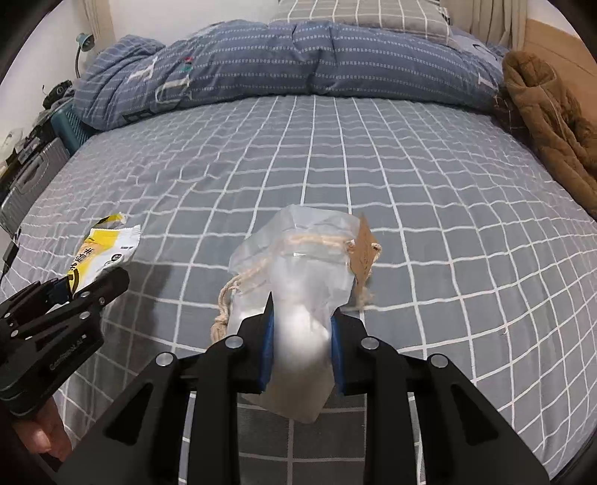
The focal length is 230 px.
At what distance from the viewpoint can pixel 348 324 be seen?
8.9 cm

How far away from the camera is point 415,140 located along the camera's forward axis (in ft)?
1.14

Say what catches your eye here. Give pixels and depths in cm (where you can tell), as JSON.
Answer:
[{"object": "bed", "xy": [410, 168], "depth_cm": 28.3}, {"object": "clear drawstring bag", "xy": [302, 269]}, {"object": "snack wrapper", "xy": [100, 254]}, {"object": "blue quilt", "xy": [279, 59], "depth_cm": 43.0}]

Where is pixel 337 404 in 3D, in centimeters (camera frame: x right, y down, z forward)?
(2.2, 10.5, 12.2)

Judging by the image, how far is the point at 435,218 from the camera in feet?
0.72

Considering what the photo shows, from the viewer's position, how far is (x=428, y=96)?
48.3cm

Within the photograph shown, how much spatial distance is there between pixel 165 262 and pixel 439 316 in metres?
0.25

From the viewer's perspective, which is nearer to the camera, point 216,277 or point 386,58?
point 216,277

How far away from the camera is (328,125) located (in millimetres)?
393

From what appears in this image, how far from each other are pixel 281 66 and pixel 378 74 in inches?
9.62

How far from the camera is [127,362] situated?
0.14 m

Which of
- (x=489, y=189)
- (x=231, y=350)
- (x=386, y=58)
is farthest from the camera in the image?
(x=386, y=58)

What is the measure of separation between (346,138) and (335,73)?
0.28 meters

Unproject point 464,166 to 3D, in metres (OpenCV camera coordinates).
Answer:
(0.257, -0.122, 0.288)

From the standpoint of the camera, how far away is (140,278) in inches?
7.44

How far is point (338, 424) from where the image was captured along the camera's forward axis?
0.367ft

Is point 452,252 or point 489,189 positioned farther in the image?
point 489,189

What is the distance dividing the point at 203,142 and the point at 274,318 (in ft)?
1.31
